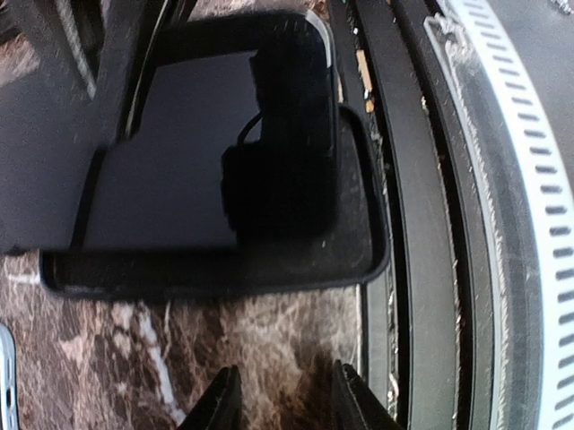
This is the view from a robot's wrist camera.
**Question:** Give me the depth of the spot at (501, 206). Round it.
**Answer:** Approximately 11 cm

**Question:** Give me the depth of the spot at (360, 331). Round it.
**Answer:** Approximately 11 cm

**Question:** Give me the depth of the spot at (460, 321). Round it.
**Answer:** Approximately 11 cm

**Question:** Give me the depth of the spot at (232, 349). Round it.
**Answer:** Approximately 11 cm

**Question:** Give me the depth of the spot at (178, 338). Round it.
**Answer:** Approximately 11 cm

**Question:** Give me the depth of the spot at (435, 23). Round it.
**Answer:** Approximately 14 cm

